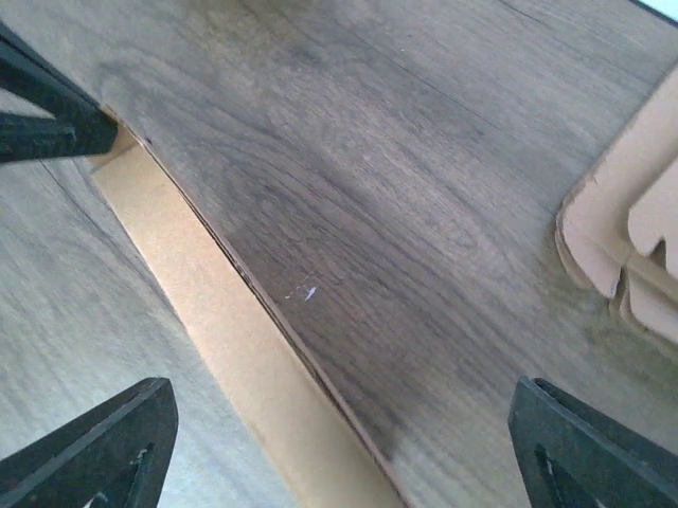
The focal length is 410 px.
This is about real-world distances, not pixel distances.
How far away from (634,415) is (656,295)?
0.282 feet

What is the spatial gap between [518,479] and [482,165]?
0.24m

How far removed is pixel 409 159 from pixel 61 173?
29.0 cm

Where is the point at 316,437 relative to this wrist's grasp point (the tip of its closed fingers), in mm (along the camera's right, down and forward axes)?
(-9, 31, 51)

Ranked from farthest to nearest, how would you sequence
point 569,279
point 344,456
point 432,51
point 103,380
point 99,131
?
point 432,51 > point 569,279 > point 103,380 > point 99,131 > point 344,456

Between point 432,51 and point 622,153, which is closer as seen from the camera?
point 622,153

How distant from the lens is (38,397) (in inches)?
11.00

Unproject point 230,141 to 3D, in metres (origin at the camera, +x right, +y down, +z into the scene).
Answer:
(-0.091, -0.096, 0.353)

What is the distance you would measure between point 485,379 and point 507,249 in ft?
0.33

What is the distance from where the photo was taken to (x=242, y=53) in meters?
0.39

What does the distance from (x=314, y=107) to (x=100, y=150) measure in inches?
8.71

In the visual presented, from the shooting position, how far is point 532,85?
37.9 cm

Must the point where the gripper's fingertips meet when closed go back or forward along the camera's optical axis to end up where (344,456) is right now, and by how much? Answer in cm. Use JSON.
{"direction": "forward", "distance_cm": 4.8}

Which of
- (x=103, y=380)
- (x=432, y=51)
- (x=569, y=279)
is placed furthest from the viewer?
(x=432, y=51)

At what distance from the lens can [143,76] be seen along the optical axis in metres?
0.38

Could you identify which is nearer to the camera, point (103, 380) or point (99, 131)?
point (99, 131)

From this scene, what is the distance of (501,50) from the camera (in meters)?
0.39

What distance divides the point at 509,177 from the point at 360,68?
0.17 m

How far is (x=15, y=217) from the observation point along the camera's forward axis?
32.6cm

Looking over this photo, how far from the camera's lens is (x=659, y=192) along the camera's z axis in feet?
1.01

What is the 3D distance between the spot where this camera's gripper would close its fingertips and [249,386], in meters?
0.07

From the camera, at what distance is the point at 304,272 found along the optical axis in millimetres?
313

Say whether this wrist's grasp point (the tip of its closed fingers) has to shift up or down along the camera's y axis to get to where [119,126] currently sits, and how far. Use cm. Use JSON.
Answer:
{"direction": "up", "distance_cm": 9.1}

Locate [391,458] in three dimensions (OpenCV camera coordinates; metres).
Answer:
(0.036, 0.134, 0.269)

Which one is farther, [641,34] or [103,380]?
[641,34]

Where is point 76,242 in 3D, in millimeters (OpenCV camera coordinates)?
(-203, -9, 319)

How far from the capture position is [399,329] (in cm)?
29.9
